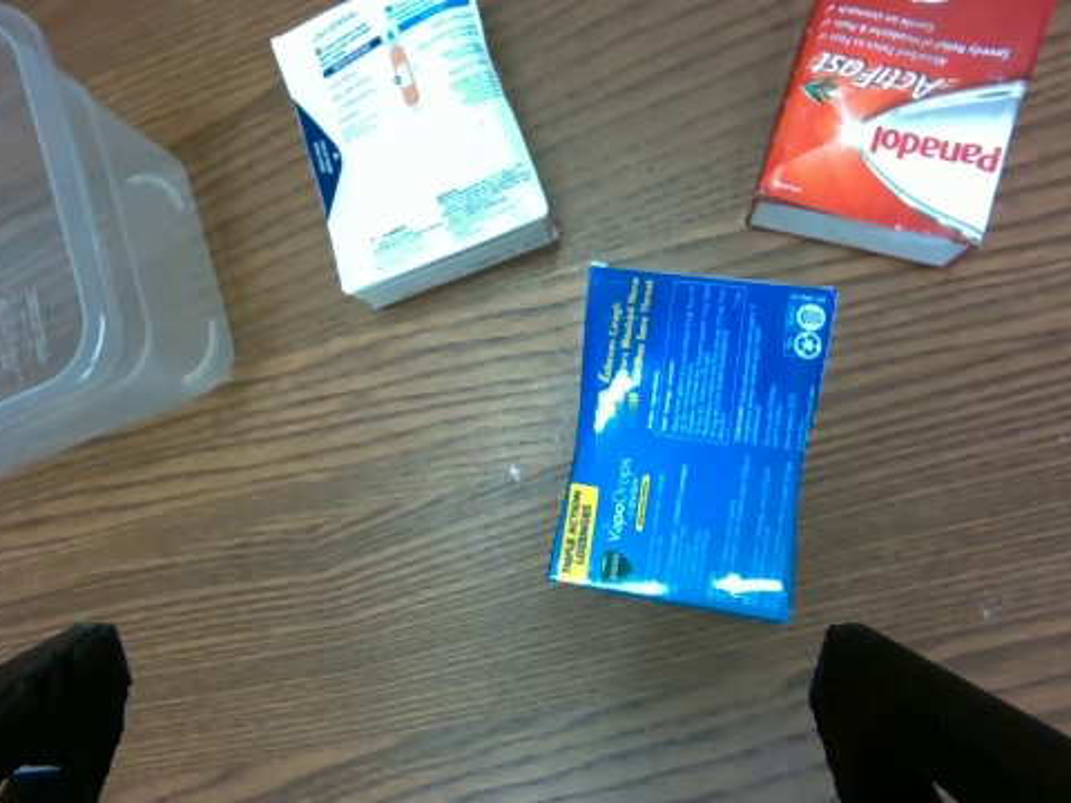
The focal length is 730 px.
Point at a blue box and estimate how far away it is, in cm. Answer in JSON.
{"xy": [701, 436], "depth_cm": 23.8}
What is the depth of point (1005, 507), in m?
0.246
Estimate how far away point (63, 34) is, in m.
0.345
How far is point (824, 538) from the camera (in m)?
0.258
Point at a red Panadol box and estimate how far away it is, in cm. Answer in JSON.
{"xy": [902, 121], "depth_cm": 23.3}
